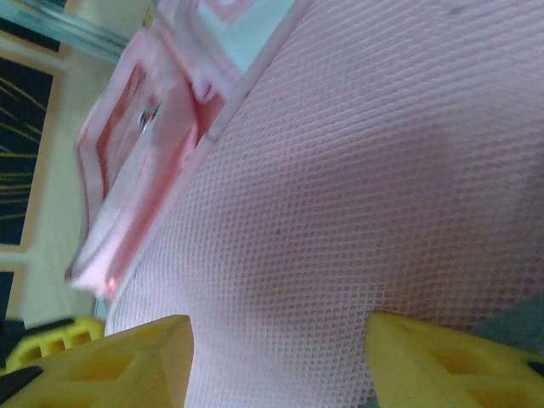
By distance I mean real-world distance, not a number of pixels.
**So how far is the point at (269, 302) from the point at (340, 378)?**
around 29 mm

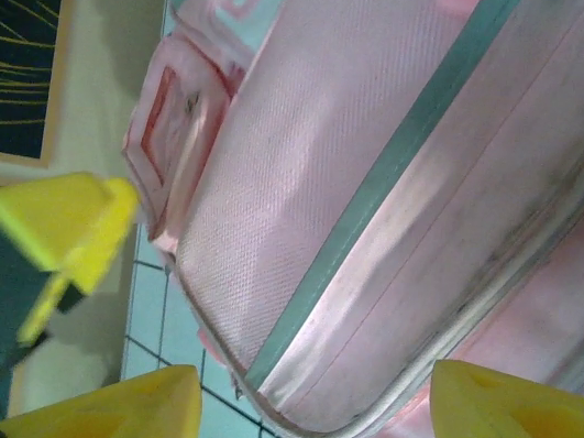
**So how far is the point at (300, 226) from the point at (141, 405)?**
around 110 mm

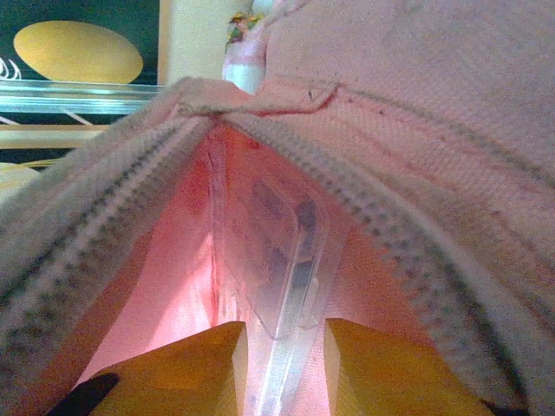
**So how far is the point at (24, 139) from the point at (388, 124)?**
around 689 mm

